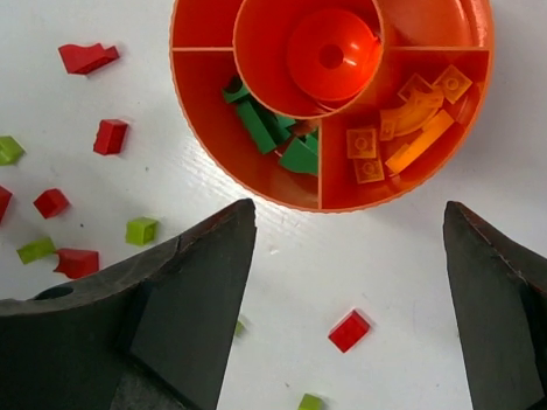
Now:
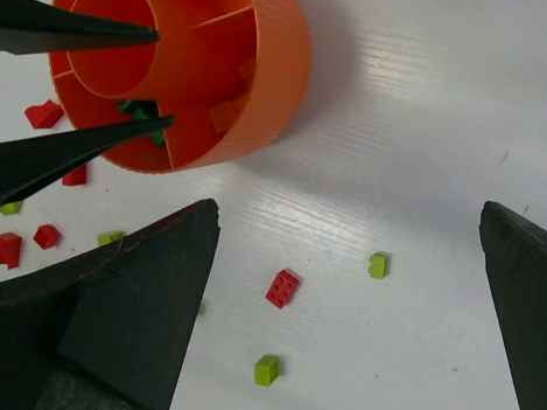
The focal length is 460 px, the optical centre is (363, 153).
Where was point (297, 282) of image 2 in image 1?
[369, 327]
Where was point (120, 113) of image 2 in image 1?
[226, 102]
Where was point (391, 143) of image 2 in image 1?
[520, 207]
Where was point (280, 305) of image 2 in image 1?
[343, 348]
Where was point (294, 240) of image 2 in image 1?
[376, 281]
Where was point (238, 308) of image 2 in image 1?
[286, 339]
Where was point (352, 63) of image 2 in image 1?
[501, 110]
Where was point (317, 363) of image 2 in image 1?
out of view
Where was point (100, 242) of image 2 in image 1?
[131, 231]
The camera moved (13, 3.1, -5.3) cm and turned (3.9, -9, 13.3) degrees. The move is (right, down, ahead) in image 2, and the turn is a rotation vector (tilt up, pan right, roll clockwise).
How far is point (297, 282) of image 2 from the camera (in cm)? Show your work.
In image 1: (369, 327)
Lens distortion: small
Without the rotation = (369, 327) rotated by (-3.9, 9, -13.3) degrees = (489, 353)
Shift in x = 489 − 297 = 192 px
Pixels from centre = 489 − 363 = 126 px
Depth = (focal length × move right − pixels from centre × move ahead) / shift = (460 × 13 − 126 × (-5.3)) / 192 = (5980 − (-667.8)) / 192 = 6647.8 / 192 = 34.6 cm
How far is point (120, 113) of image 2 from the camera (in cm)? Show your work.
In image 1: (226, 102)
Lens distortion: small
Without the rotation = (226, 102) rotated by (-3.9, 9, -13.3) degrees = (297, 158)
Shift in x = 297 − 120 = 177 px
Pixels from centre = 297 − 363 = -66 px
Depth = (focal length × move right − pixels from centre × move ahead) / shift = (460 × 13 − (-66) × (-5.3)) / 177 = (5980 − 349.8) / 177 = 5630.2 / 177 = 31.8 cm
